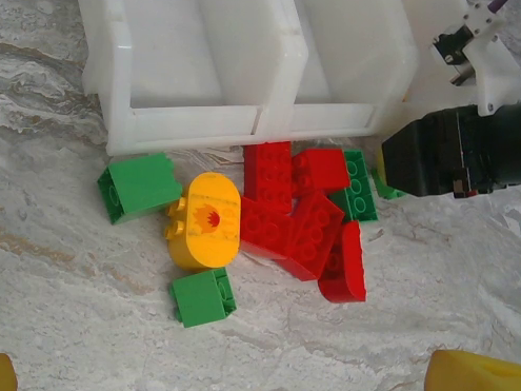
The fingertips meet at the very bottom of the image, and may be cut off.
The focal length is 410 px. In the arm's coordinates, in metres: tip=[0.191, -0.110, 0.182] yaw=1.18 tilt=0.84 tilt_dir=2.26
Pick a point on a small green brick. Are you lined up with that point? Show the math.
Small green brick: pixel (356, 199)
Where the gripper would land if it went straight down: (83, 351)
Error right in the picture ≈ 0.203 m
Error up in the picture ≈ 0.115 m
Picture right, in the arm's axes = (cos(yaw), sin(yaw)) = (cos(1.18), sin(1.18)) = (0.381, 0.925)
Picture up, in the arm's axes = (-sin(yaw), cos(yaw)) = (-0.925, 0.381)
Move = error right · picture right + error up · picture up = 0.203 · (0.381, 0.925) + 0.115 · (-0.925, 0.381) = (-0.029, 0.232) m
Goal = tip + move = (0.191, -0.110) + (-0.029, 0.232) = (0.162, 0.122) m
Distance to move = √((-0.029)² + 0.232²) = 0.234 m
Lined up (within 0.02 m)? 0.234 ≥ 0.02, so no
